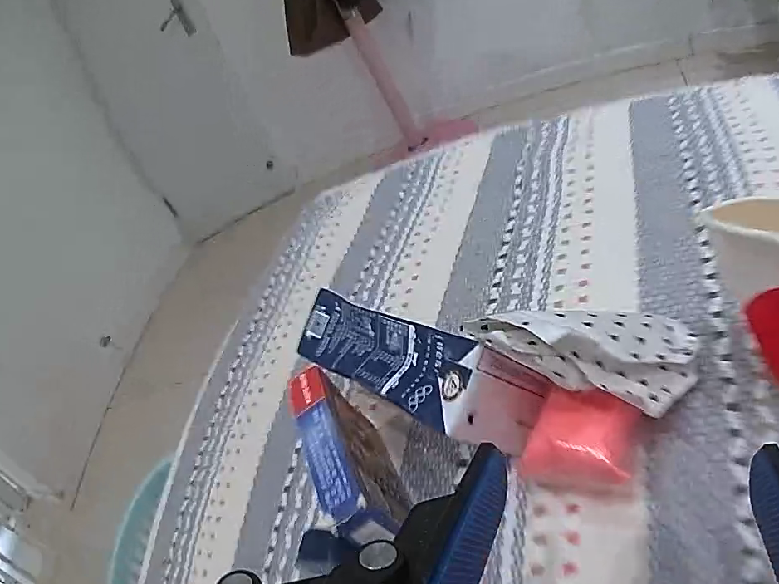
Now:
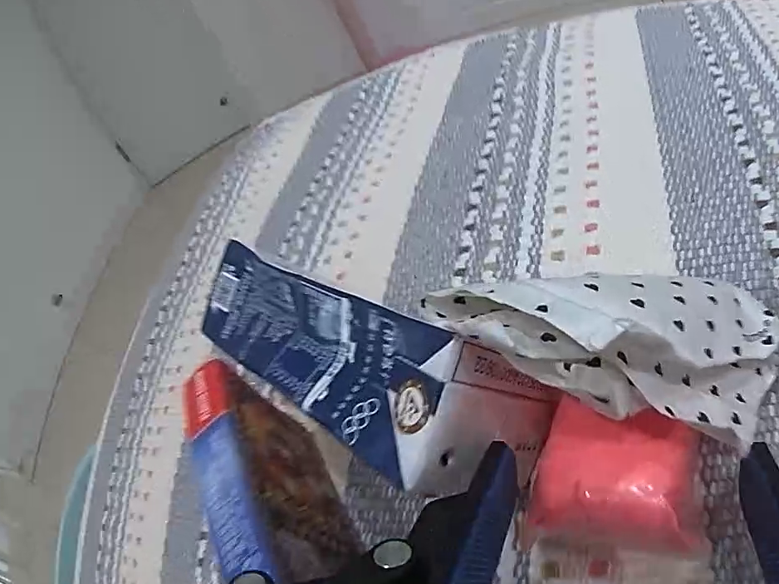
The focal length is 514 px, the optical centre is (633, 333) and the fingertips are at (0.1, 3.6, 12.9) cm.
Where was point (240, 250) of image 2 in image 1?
[329, 296]
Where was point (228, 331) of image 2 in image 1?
[321, 351]
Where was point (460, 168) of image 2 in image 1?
[489, 241]
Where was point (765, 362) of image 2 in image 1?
[687, 367]
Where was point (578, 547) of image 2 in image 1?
[557, 492]
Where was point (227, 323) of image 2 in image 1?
[320, 346]
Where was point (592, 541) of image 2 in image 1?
[569, 490]
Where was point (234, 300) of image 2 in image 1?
[325, 330]
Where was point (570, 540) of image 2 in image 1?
[553, 487]
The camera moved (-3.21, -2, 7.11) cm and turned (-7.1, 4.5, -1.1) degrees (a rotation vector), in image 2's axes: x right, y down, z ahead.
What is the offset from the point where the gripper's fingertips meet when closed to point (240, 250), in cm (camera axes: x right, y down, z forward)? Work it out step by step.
Same point in image 1: (329, 296)
Lens distortion: too large to triangulate
Depth ≈ 14.6 cm
Right of the camera ≈ -14.5 cm
Down from the camera ≈ -3.1 cm
From the fingertips = (right, down, depth) - fingertips = (-14.5, -3.1, 14.6) - (0.1, 3.6, 12.9) = (-14.6, -6.7, 1.7) cm
Between the fingers? no
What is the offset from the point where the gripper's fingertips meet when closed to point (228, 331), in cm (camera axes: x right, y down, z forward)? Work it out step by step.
Same point in image 1: (321, 351)
Lens distortion: noticeable, but triangulation still works here
Without the rotation = (321, 351) rotated by (7.1, -4.5, 1.1) degrees = (262, 280)
Parallax in y = 280 - 331 = -51 px
Pixels from centre = 280 - 333 = -53 px
Depth = (focal length * move down - pixels from centre * move ahead) / parallax = (514 * (-2) - (-53) * 7.11) / (-51) = (-1028 - (-376.83)) / (-51) = -651.17 / (-51) = 12.8 cm
Right of the camera ≈ -13.1 cm
Down from the camera ≈ -0.1 cm
From the fingertips = (right, down, depth) - fingertips = (-13.1, -0.1, 12.8) - (0.1, 3.6, 12.9) = (-13.2, -3.7, -0.1) cm
Between the fingers? no
